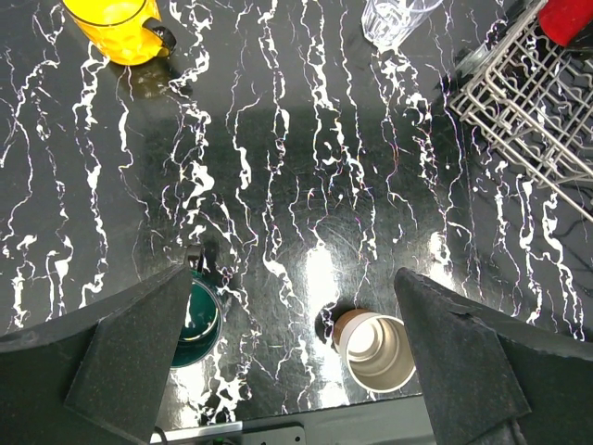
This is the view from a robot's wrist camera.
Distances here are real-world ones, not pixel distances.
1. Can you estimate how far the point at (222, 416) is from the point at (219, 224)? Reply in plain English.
Going straight from the point at (219, 224) to the point at (222, 416) covers 22.7 centimetres.
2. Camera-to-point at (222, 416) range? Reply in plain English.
The camera sees the point at (222, 416) at a depth of 42.2 centimetres.
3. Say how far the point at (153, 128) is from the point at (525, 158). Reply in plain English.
The point at (525, 158) lies at a distance from the point at (153, 128) of about 50.3 centimetres.
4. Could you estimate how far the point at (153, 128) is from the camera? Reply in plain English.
The z-distance from the camera to the point at (153, 128) is 43.8 centimetres.
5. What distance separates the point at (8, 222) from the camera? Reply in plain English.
Along the camera's viewing axis, the point at (8, 222) is 40.7 centimetres out.
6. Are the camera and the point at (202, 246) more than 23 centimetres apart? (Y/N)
Y
